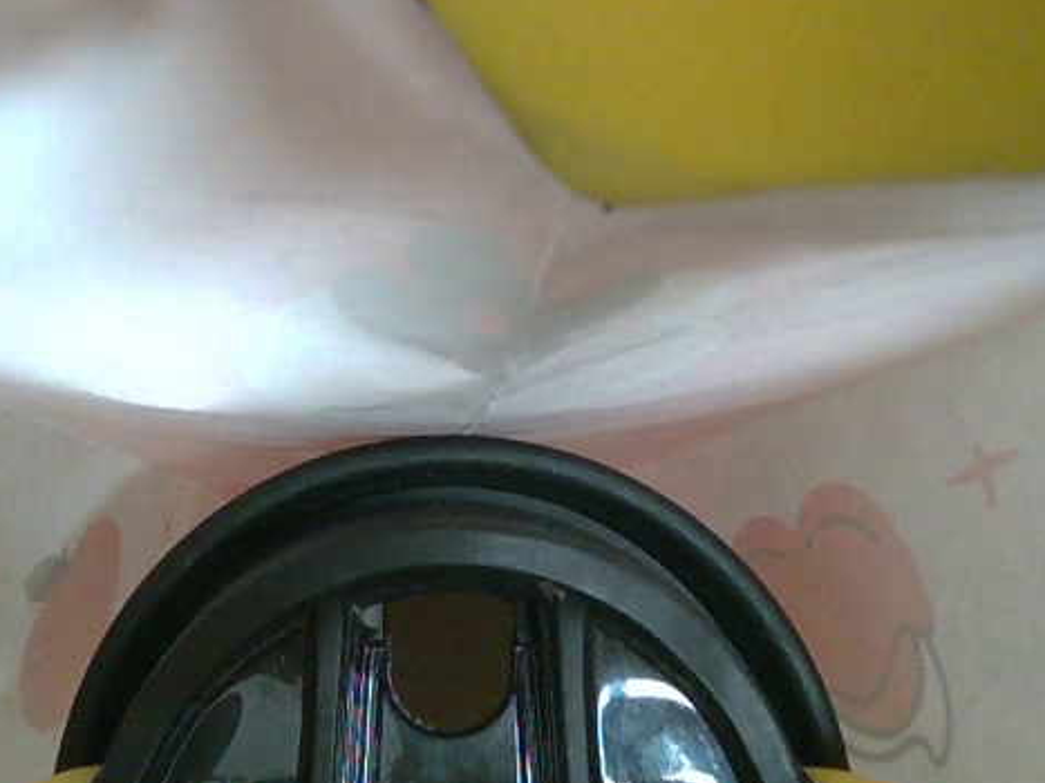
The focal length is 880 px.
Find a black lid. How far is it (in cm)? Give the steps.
Pixel: (453, 728)
Edges: (66, 733), (838, 733)
Size in pixels = 838 - 66 = 772 px
Real size: about 8.1 cm
Depth = focal length * real size / size in pixels = 880 * 8.1 / 772 = 9.2 cm
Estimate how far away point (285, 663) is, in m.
0.085
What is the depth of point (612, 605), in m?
0.084
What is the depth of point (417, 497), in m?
0.094
